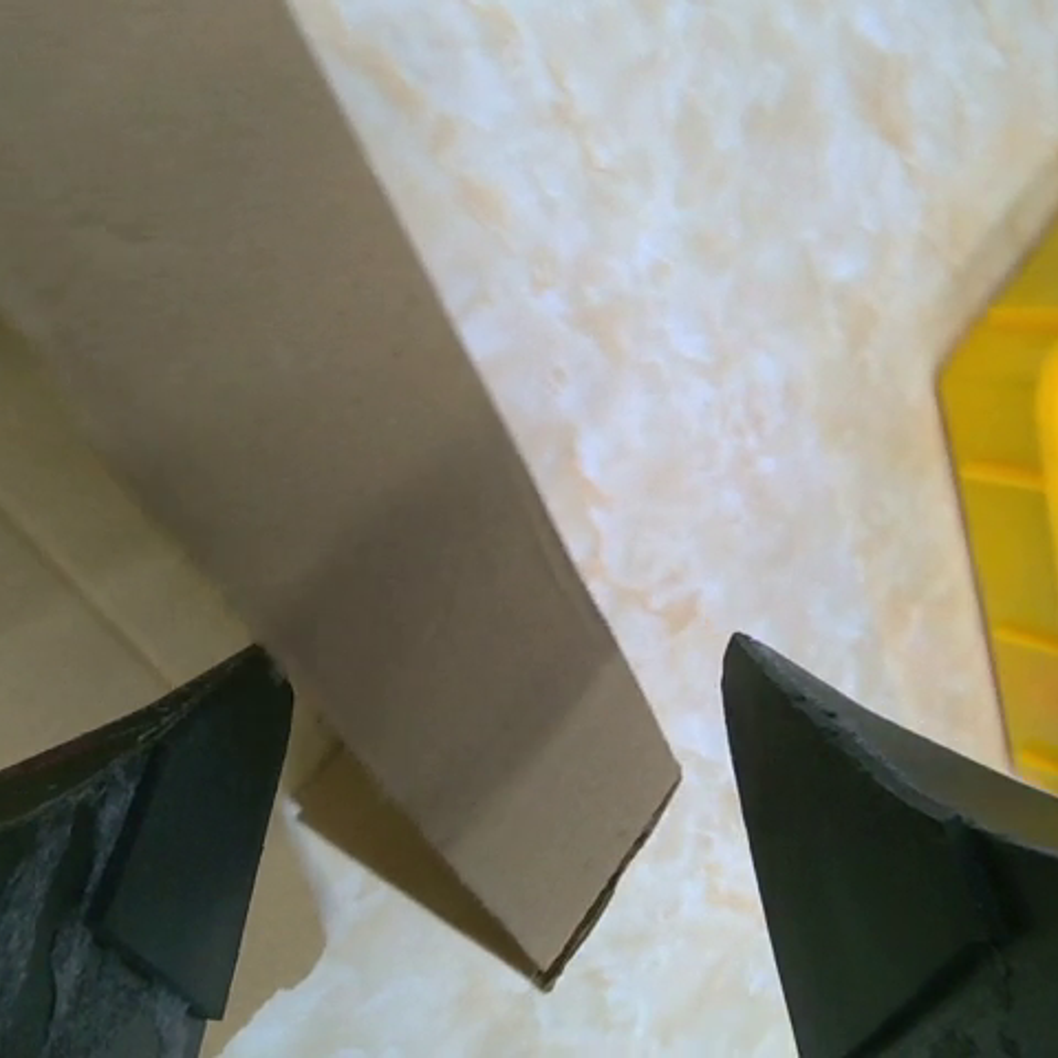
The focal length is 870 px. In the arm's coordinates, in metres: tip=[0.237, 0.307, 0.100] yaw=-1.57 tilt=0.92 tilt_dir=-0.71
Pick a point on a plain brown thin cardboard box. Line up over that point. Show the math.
Plain brown thin cardboard box: pixel (144, 175)
Where the gripper would land: (507, 653)
Offset right in the image ≈ -0.058 m
Offset up in the image ≈ 0.069 m
Image right, in the arm's axes = (cos(yaw), sin(yaw)) = (cos(-1.57), sin(-1.57)) = (0.001, -1.000)
Image up, in the arm's axes = (-sin(yaw), cos(yaw)) = (1.000, 0.001)
Move = offset right * image right + offset up * image up = -0.058 * (0.001, -1.000) + 0.069 * (1.000, 0.001) = (0.069, 0.058) m
Goal = tip + move = (0.237, 0.307) + (0.069, 0.058) = (0.306, 0.365) m
Length of the move = sqrt(0.069^2 + 0.058^2) = 0.090 m
Lined up before moving (within 0.02 m)? 0.090 >= 0.02, so no
